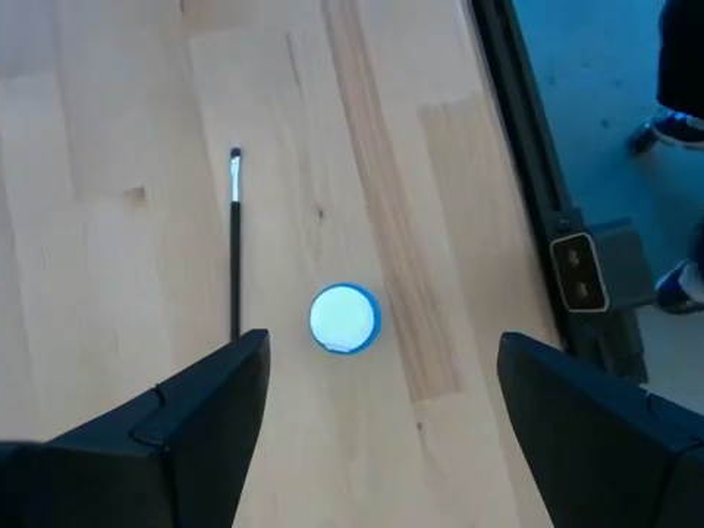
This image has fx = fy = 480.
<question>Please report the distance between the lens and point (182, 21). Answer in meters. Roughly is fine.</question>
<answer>approx. 0.32 m</answer>
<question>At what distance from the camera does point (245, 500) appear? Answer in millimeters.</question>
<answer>approx. 286 mm</answer>
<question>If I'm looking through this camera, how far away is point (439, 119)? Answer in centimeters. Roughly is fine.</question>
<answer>approx. 31 cm</answer>
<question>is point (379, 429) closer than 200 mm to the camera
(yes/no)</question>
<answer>no</answer>
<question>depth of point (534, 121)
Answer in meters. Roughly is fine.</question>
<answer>approx. 0.31 m</answer>
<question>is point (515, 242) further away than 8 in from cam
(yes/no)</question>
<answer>yes</answer>
